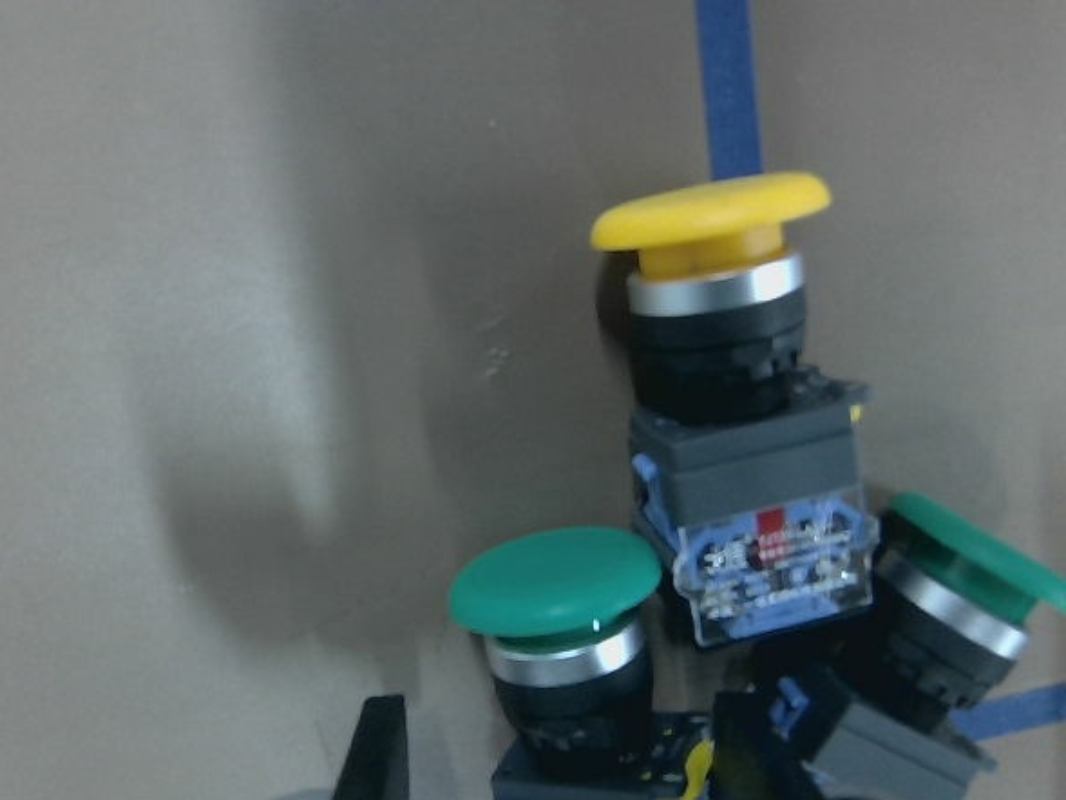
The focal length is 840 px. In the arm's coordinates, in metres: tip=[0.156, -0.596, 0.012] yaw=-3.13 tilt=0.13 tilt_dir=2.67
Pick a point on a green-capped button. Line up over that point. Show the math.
Green-capped button: pixel (565, 580)
Going straight down, the gripper lands at: (556, 738)
Error right in the image: about 0.000 m
Error up in the image: about 0.035 m
Image right, in the arm's axes = (cos(yaw), sin(yaw)) = (cos(-3.13), sin(-3.13)) = (-1.000, -0.012)
Image up, in the arm's axes = (-sin(yaw), cos(yaw)) = (0.012, -1.000)
Move = error right * image right + error up * image up = 0.000 * (-1.000, -0.012) + 0.035 * (0.012, -1.000) = (0.000, -0.035) m
Target = tip + move = (0.156, -0.596) + (0.000, -0.035) = (0.156, -0.631) m
Distance to move = sqrt(0.000^2 + (-0.035)^2) = 0.035 m
Lined up before moving (within 0.02 m)? 0.035 >= 0.02, so no
